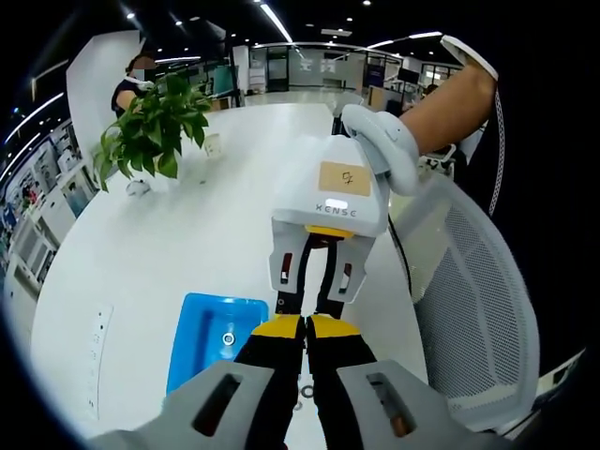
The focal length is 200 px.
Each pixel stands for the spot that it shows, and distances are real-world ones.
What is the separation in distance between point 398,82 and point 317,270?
5556mm

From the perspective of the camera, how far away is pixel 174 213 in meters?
0.43

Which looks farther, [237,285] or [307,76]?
[307,76]

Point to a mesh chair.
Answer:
(469, 300)

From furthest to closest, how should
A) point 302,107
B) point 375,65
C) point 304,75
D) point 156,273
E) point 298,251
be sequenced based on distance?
point 304,75
point 375,65
point 302,107
point 156,273
point 298,251

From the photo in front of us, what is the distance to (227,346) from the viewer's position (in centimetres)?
22.8

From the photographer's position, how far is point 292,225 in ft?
0.51

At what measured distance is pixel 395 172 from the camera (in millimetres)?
96

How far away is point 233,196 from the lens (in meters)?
0.48

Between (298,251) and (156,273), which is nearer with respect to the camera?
(298,251)

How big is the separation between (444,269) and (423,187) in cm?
15.7

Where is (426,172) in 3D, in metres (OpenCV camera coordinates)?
(1.463, -0.624, 1.975)

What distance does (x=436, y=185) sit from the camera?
11.71 inches

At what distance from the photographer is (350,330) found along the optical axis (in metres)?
0.08

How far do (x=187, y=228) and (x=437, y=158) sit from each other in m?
2.27

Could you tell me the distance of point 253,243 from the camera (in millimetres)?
370

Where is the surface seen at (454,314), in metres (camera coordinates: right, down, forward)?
(0.252, 0.149, 0.233)

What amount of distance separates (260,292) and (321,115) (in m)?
1.10
